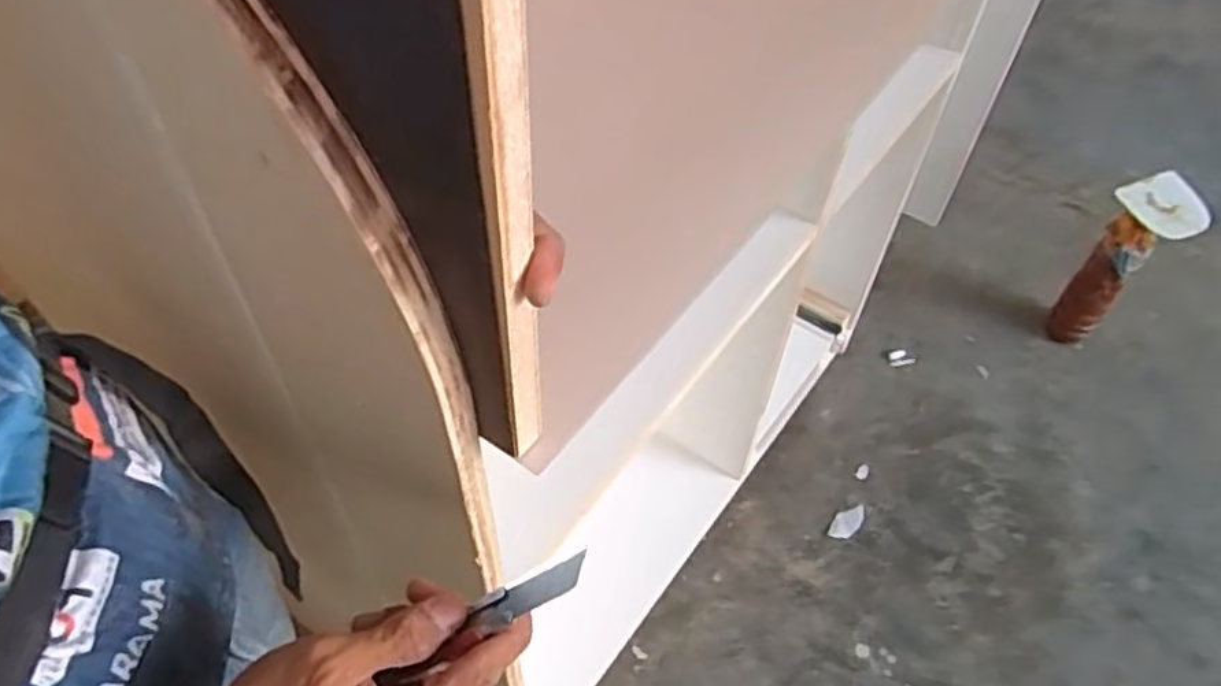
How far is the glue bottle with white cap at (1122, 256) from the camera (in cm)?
150.0
